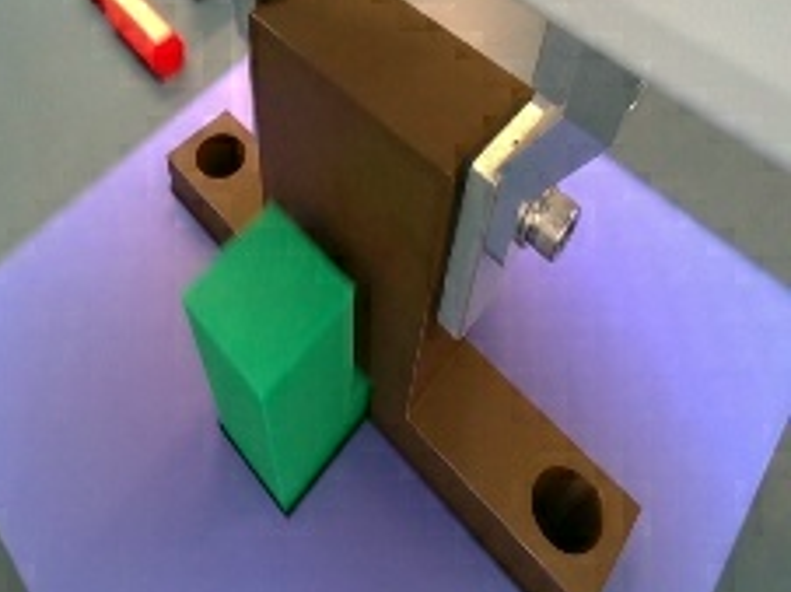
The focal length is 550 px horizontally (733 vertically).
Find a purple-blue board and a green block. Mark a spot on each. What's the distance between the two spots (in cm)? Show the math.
Purple-blue board: at (106, 530), depth: about 16.3 cm
Green block: at (274, 355), depth: about 12.3 cm
Difference across the image: about 6.8 cm
Depth difference = 16.3 - 12.3 = 4.0 cm
Distance = sqrt(difference across the image^2 + depth difference^2) = sqrt(6.8^2 + 4.0^2) = 7.9 cm
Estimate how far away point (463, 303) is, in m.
0.14
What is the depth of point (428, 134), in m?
0.12
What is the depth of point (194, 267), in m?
0.20
